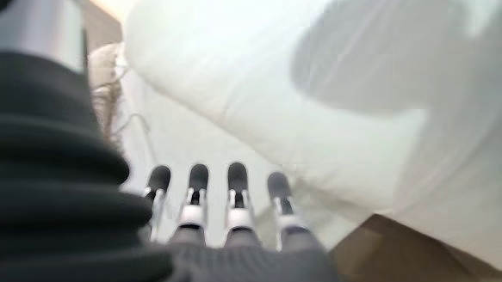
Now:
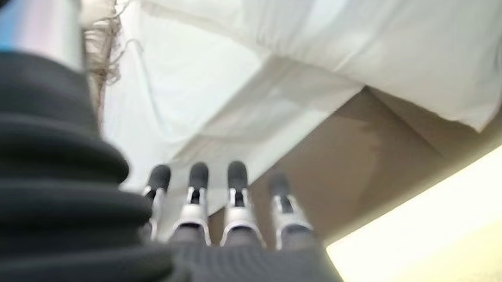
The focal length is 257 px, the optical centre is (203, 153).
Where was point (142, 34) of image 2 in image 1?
[147, 110]
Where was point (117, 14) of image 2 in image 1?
[117, 77]
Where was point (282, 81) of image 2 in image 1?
[310, 198]
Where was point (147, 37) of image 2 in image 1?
[154, 116]
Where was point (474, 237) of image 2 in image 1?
out of view
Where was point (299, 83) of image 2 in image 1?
[327, 199]
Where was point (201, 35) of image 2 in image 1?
[217, 135]
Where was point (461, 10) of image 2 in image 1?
out of view
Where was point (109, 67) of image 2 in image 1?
[112, 137]
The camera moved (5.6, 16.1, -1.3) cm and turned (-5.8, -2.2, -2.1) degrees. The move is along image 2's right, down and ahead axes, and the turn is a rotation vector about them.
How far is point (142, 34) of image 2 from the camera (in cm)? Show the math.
Same point in image 1: (147, 110)
Lens distortion: small
Without the rotation = (147, 110) rotated by (5.8, 2.2, 2.1) degrees = (158, 81)
Shift in y = 81 - 34 = 47 px
Pixels from centre = 81 - 153 = -72 px
Depth = (focal length * move down - pixels from centre * move ahead) / shift = (257 * 16.1 - (-72) * (-1.3)) / 47 = (4137.7 - 93.6) / 47 = 4044.1 / 47 = 86.0 cm
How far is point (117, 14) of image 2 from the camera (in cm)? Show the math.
Same point in image 1: (117, 77)
Lens distortion: small
Without the rotation = (117, 77) rotated by (5.8, 2.2, 2.1) degrees = (128, 46)
Shift in y = 46 - 14 = 32 px
Pixels from centre = 46 - 153 = -107 px
Depth = (focal length * move down - pixels from centre * move ahead) / shift = (257 * 16.1 - (-107) * (-1.3)) / 32 = (4137.7 - 139.1) / 32 = 3998.6 / 32 = 125.0 cm
